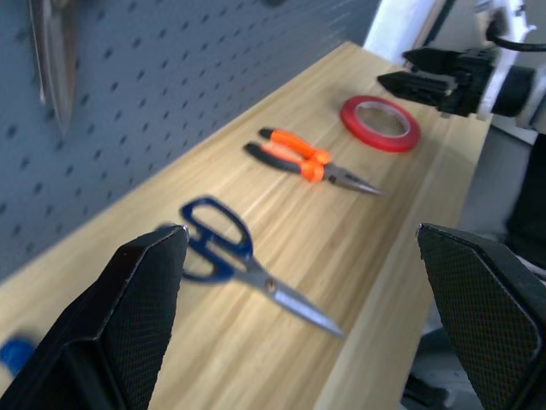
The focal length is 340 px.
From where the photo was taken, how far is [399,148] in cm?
42.1

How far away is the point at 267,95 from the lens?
17.94 inches

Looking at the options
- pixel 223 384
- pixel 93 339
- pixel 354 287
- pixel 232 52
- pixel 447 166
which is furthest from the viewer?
pixel 447 166

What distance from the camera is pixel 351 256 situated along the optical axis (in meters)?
0.308

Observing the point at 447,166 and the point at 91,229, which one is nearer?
the point at 91,229

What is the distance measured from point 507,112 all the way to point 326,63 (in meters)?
0.288

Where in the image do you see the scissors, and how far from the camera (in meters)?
(229, 251), 0.290 meters

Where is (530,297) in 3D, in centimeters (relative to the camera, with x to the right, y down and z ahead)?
(4.8, 1.7, 6.3)

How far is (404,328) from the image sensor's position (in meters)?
0.267

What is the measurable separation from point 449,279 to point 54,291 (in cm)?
26.7

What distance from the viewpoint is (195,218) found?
30.8 centimetres

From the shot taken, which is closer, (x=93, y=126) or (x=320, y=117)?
(x=93, y=126)

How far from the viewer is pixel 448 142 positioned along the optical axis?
0.465 metres

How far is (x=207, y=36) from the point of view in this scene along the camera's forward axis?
0.291 metres

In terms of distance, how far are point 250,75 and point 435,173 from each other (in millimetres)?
250

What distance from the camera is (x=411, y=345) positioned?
10.19 inches

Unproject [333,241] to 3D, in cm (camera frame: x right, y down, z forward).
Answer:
(5.6, 3.4, 31.5)

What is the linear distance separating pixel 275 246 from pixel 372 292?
91mm
